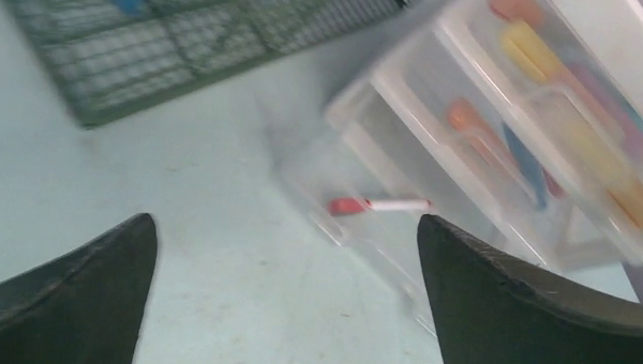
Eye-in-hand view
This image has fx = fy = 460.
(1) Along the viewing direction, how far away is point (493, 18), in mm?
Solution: Roughly 308 mm from the viewpoint.
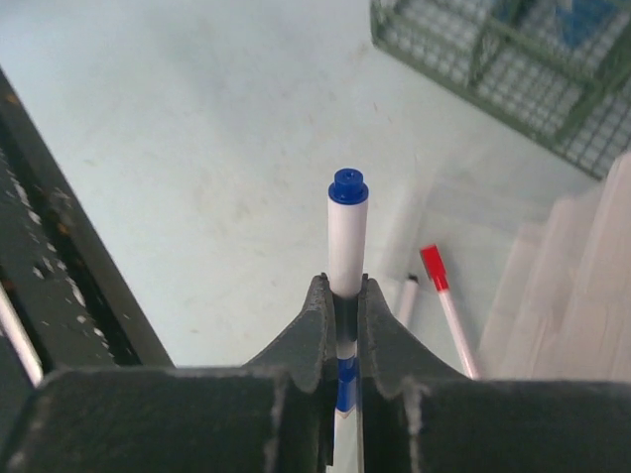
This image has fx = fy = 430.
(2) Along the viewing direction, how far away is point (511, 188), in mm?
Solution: Roughly 324 mm from the viewpoint.
